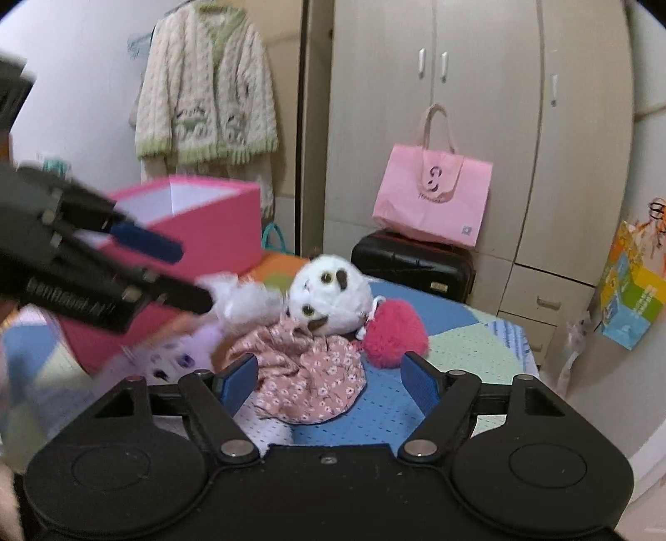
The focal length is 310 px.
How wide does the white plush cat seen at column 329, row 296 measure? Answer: 7.7cm
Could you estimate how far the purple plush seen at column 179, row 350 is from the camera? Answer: 21.4cm
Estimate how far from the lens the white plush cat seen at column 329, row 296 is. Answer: 26.4cm
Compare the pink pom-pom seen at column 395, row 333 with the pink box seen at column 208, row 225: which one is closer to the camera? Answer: the pink pom-pom
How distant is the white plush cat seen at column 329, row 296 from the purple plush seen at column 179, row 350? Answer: 13.1cm
